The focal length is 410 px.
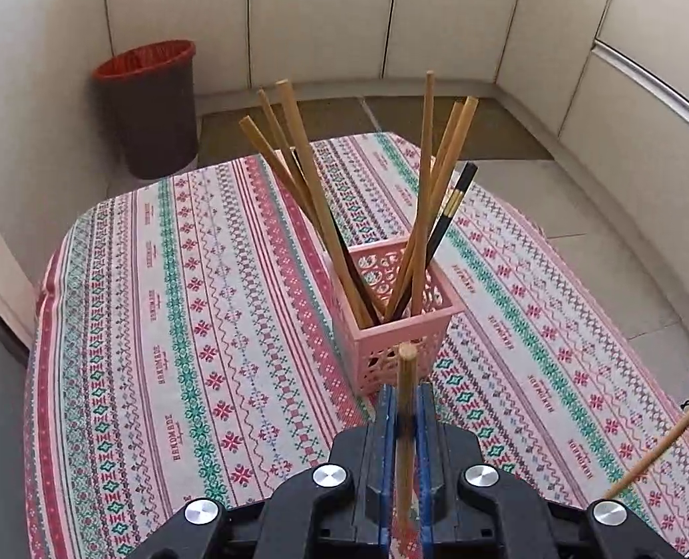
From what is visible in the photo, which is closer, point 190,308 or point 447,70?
point 190,308

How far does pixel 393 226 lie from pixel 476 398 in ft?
0.71

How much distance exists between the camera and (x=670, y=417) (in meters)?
0.29

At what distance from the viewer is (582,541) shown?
0.05 m

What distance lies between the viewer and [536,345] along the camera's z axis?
0.36 metres

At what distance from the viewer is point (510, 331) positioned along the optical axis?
14.57 inches

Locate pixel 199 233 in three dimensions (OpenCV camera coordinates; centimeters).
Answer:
(-16.6, -5.2, 44.5)

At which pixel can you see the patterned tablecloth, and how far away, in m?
[190, 328], 0.368 m

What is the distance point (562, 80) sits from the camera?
904 mm

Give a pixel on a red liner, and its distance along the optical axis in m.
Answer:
(146, 60), 0.875 m

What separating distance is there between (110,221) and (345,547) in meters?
0.52

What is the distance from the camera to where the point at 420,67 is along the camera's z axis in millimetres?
1159

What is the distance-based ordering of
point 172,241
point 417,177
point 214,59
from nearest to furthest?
1. point 172,241
2. point 417,177
3. point 214,59

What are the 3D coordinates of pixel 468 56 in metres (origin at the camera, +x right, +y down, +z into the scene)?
(0.374, -0.731, 1.143)

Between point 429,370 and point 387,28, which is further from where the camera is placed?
point 387,28

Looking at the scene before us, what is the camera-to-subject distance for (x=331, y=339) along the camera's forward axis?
0.36 meters

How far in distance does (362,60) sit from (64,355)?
1.11m

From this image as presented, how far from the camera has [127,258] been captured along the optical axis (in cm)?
42.4

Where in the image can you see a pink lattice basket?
[403, 337]

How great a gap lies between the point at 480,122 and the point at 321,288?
3.354 feet

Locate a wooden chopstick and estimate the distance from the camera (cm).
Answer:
(406, 387), 11.2 cm
